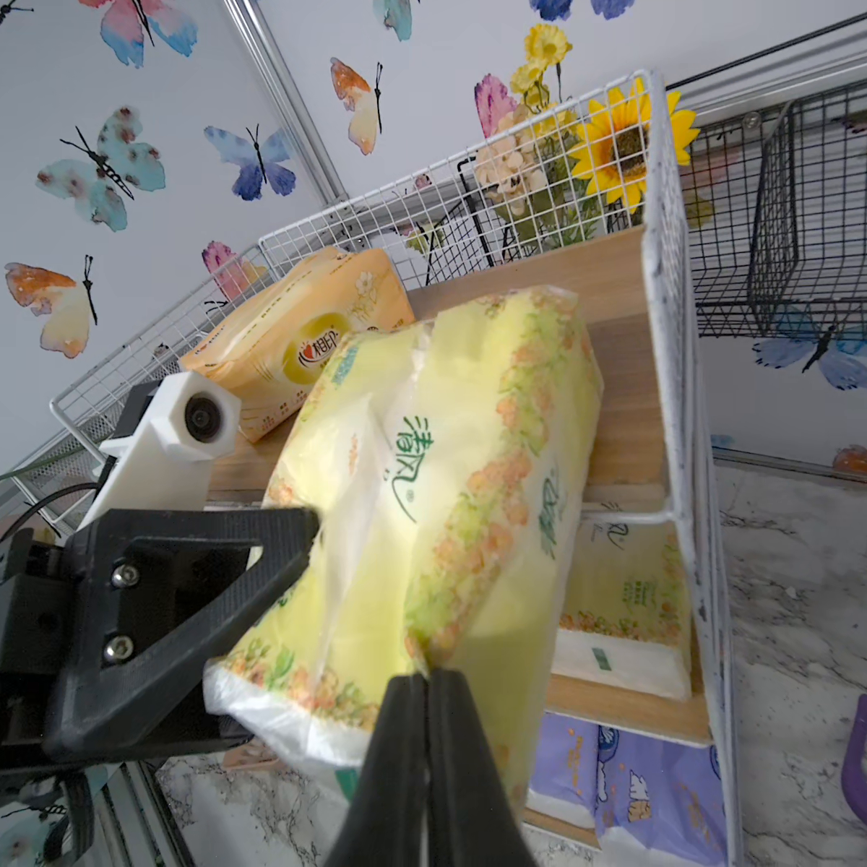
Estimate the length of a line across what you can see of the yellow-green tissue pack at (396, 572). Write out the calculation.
Real size ≈ 12.1 cm
Edges: (359, 769), (446, 310)
Size in pixels = √((446 - 359)² + (769 - 310)²) = 467 px
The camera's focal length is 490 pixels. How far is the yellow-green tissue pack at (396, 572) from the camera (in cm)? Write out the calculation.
Depth = focal length × real size / size in pixels = 490 × 12.1 / 467 = 12.7 cm
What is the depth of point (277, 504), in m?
0.151
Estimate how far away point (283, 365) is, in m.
0.264
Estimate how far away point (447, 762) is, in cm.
7.0
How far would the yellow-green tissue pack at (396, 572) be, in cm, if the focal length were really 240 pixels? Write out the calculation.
Depth = focal length × real size / size in pixels = 240 × 12.1 / 467 = 6.2 cm
